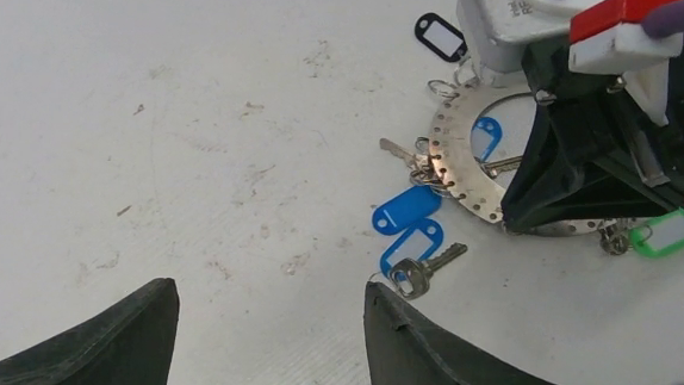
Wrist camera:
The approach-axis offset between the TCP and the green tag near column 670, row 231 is 4.5 in.
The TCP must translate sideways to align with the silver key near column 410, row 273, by 3.2 in to the right.
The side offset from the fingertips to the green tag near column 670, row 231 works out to 9.1 in to the right.
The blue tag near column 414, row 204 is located 8.5 in from the end effector's fingertips.
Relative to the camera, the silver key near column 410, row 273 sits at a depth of 12.7 in.
